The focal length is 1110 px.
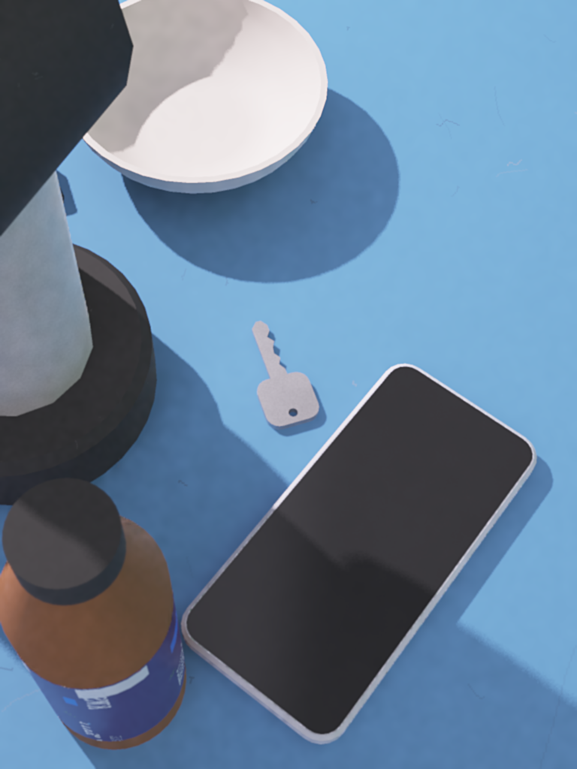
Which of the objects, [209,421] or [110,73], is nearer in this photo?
[110,73]

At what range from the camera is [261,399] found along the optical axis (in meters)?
0.47

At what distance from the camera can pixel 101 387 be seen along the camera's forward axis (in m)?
0.43

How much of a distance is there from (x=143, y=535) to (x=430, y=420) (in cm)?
17.3

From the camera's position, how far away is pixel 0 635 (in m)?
0.41

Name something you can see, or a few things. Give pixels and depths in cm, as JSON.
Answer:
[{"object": "bowl", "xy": [210, 94], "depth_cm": 54.6}, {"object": "phone", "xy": [358, 552], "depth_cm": 42.8}]

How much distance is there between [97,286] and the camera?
0.45 meters

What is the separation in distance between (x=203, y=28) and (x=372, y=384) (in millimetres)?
207

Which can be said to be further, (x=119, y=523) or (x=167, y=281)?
(x=167, y=281)

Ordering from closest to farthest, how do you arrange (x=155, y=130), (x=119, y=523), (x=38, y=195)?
(x=119, y=523), (x=38, y=195), (x=155, y=130)

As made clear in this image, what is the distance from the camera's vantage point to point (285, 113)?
1.751 feet

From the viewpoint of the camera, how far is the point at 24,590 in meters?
0.29

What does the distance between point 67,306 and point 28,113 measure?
106 millimetres

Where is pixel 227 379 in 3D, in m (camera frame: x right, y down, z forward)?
(-0.026, -0.002, 0.473)

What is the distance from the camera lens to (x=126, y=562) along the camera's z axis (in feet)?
0.97

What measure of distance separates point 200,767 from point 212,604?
0.06m

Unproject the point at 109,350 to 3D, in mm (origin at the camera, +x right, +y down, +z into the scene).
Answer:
(-71, -14, 437)

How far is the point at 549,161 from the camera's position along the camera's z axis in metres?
0.54
